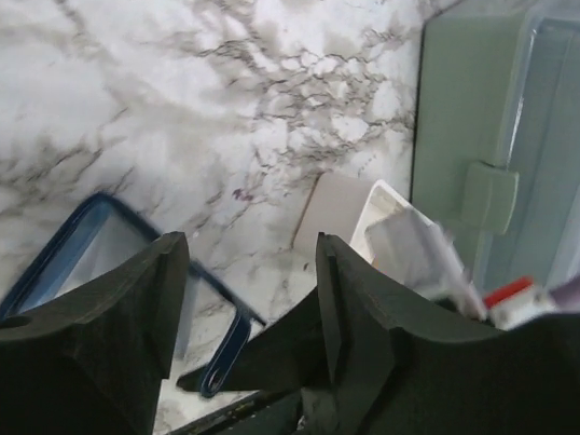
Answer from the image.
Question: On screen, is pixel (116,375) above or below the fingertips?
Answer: Below

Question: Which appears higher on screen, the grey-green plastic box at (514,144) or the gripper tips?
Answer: The grey-green plastic box at (514,144)

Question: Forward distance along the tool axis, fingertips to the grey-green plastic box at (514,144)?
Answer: 26.7 cm

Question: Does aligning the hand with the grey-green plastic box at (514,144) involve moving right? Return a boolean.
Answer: True

